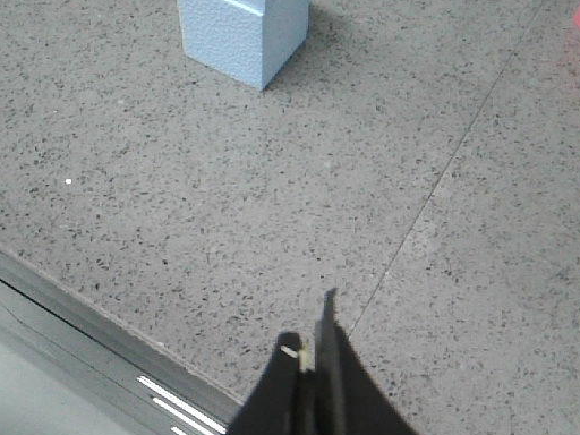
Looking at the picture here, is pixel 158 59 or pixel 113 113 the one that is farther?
pixel 158 59

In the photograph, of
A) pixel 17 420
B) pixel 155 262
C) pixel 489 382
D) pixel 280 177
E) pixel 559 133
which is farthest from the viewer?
pixel 17 420

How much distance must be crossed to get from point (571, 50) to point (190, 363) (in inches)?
13.36

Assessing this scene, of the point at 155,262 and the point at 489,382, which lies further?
the point at 155,262

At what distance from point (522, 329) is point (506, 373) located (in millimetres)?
27

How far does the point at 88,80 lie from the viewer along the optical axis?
357 millimetres

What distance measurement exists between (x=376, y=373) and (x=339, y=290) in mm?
47

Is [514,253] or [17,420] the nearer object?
[514,253]

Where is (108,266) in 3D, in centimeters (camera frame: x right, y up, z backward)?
(-9.4, -2.6, -29.2)

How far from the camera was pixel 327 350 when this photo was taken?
0.331ft

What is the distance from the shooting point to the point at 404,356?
277 millimetres

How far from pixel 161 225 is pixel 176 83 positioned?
0.346ft

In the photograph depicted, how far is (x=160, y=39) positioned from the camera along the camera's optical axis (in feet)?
1.247

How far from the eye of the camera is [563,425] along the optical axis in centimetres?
26.3

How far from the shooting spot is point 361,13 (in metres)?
0.406

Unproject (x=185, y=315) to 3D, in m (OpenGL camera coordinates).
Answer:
(-0.052, -0.049, -0.281)

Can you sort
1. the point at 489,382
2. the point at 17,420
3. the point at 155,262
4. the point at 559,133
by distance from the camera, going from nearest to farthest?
the point at 489,382 < the point at 155,262 < the point at 559,133 < the point at 17,420

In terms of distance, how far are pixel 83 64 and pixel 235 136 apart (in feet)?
0.370

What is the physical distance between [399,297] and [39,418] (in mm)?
926

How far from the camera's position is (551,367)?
0.912 feet

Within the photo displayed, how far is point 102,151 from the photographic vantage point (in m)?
0.330

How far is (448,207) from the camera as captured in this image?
323 millimetres

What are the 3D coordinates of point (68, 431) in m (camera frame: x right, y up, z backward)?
(-0.389, -0.375, -0.996)
